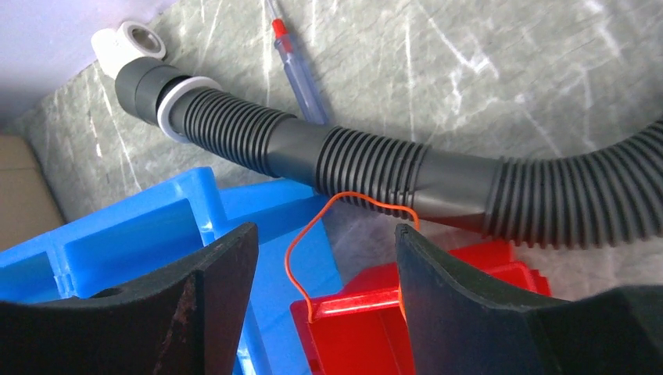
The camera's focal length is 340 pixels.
**Question:** Is the blue bin @ [100, 251] left or right of the gripper, and by how much?
A: right 16.1 cm
B: left 16.1 cm
**Answer:** B

**Question:** What's the approach-axis offset to the blue bin @ [100, 251] from the fingertips?
A: 1.6 cm
B: 3.4 cm
C: 0.8 cm
**Answer:** B

